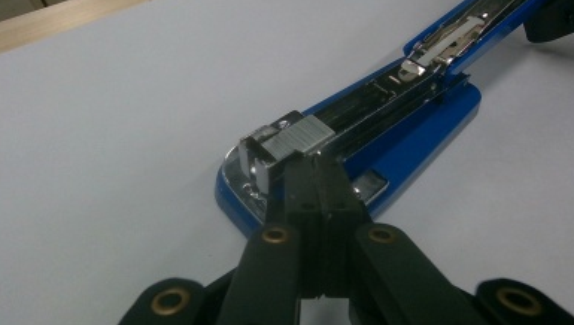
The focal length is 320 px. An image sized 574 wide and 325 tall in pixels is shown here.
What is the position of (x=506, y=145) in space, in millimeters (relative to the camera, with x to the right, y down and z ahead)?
(103, -8, 154)

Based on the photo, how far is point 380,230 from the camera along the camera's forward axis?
0.072 metres

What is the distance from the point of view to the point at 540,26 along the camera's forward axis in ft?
0.617

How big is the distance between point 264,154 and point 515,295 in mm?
61

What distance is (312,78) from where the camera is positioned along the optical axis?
18.6 cm

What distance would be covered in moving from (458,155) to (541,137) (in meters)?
0.045

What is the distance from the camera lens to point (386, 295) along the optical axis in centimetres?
5.7

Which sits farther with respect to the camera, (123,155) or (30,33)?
(30,33)

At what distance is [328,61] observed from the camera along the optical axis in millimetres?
196

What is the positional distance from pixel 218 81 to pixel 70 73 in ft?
0.293

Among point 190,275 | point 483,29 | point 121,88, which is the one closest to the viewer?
point 190,275

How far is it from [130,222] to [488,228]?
142 mm

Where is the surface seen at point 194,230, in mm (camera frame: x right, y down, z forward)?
(-36, 27, 126)

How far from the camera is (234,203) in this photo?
0.404 ft

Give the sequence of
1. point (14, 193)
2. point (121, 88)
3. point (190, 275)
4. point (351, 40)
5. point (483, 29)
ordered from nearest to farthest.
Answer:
point (190, 275) < point (14, 193) < point (483, 29) < point (121, 88) < point (351, 40)

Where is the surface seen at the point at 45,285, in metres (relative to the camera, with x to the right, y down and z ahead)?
(-0.086, 0.044, 0.112)

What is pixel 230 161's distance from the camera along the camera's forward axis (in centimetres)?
12.5

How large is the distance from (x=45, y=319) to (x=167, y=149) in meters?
0.079

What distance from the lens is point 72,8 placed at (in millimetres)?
282

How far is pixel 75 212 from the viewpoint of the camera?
0.430 ft

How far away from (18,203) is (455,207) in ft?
0.600

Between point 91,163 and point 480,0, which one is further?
point 480,0

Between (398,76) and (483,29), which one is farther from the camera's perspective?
(483,29)
